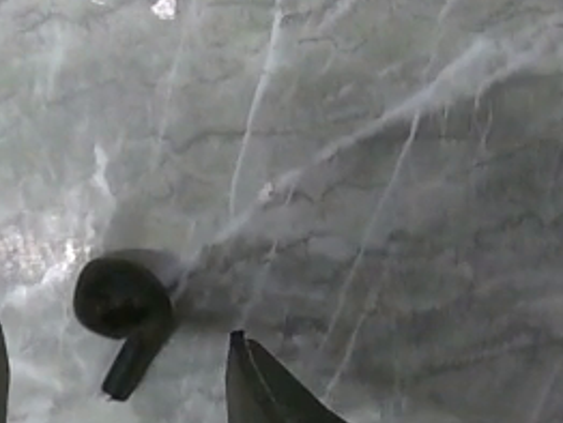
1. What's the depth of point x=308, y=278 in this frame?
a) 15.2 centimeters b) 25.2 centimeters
a)
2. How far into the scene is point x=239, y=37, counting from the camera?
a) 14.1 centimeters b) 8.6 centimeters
a)
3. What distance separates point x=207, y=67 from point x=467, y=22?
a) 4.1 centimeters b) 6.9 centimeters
a)
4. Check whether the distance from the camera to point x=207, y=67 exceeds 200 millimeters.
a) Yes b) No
b)
